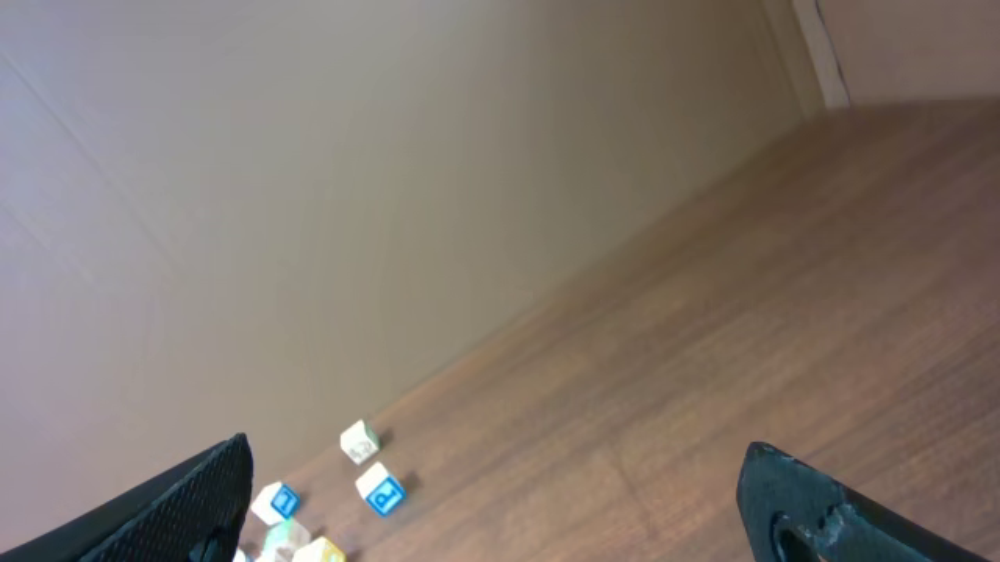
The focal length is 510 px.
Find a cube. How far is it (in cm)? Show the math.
Location: (380, 489)
Opposite edges: (365, 474), (396, 507)
Size in the image = sqrt((396 - 365)^2 + (507 - 474)^2) = 45 px
Real size: about 4.2 cm
Depth = focal length * real size / size in the image = 510 * 4.2 / 45 = 47.6 cm
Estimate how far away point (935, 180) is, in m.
0.422
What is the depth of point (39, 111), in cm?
50.7
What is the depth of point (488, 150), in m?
0.597
